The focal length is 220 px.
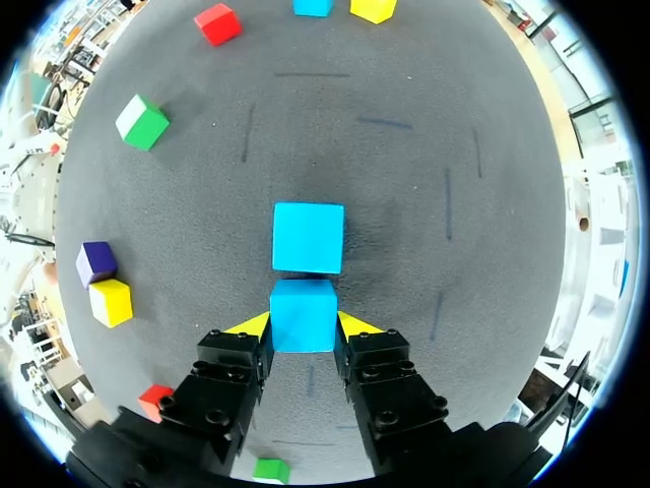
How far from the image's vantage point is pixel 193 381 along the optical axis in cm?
5.1

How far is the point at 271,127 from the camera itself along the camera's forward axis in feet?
0.39

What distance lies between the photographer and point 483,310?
0.378ft

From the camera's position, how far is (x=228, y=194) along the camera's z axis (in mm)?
121

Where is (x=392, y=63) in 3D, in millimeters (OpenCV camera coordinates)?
(60, -128, 112)

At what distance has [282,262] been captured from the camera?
0.300 feet

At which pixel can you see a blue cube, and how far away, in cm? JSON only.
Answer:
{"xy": [303, 311], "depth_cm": 8.8}

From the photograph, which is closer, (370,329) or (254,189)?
(370,329)

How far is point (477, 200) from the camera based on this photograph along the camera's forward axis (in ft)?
0.37

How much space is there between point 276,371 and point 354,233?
0.346 ft

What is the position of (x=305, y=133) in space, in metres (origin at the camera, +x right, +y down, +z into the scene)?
(-0.004, -0.062, 0.118)

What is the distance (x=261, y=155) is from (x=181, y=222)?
0.07m

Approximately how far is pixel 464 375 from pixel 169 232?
258 millimetres

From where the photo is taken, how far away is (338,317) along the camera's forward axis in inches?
3.71

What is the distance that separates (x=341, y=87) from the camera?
0.12 metres

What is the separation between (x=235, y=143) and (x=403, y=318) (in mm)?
152

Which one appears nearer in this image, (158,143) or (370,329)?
(370,329)
